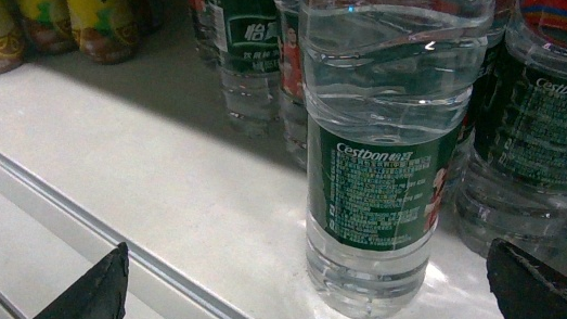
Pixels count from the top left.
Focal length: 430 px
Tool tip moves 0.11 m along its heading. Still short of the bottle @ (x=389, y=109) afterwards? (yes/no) no
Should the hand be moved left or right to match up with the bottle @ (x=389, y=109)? right
